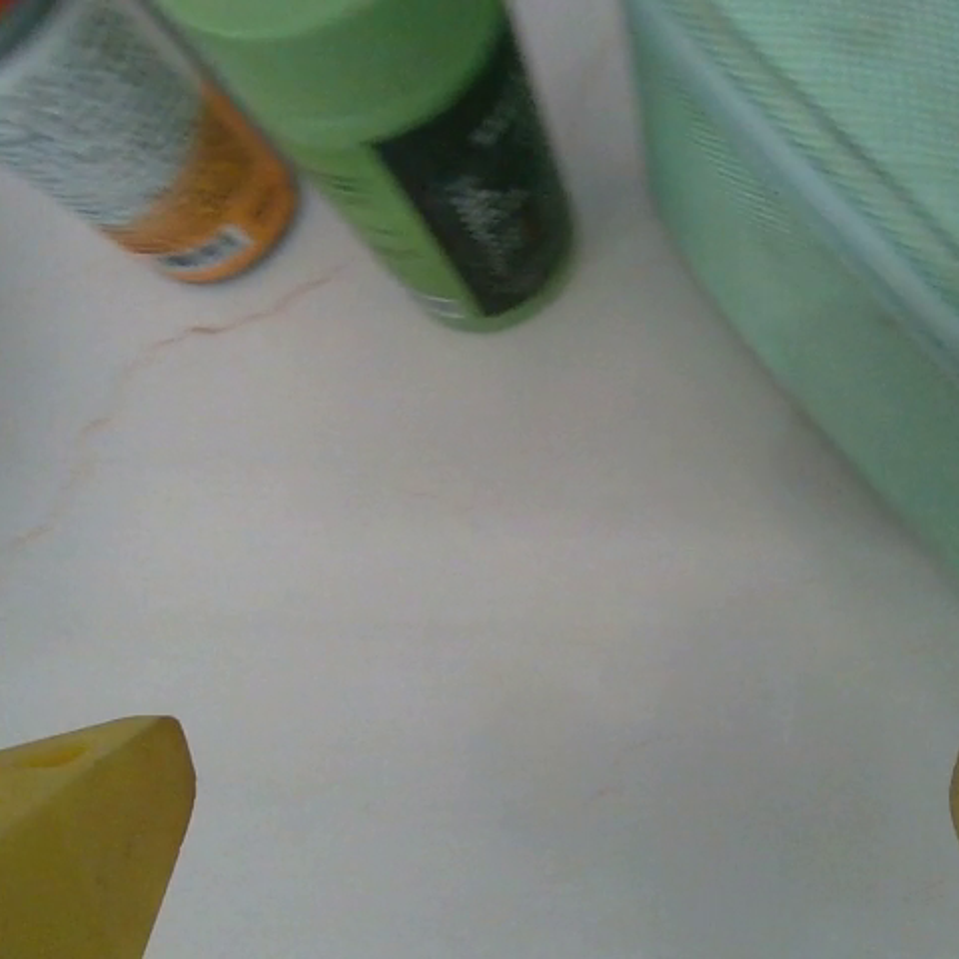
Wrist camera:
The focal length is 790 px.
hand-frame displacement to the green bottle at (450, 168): left 2 centimeters / up 6 centimeters / forward 8 centimeters
